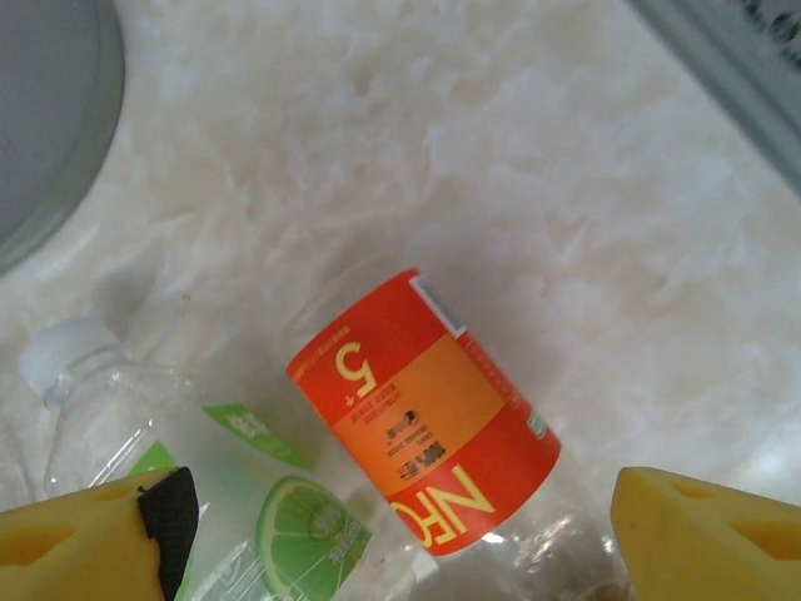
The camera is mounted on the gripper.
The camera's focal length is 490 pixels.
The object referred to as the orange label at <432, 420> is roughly 74 millimetres long.
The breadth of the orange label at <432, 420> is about 52 millimetres.
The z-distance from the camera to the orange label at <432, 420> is 141 millimetres.
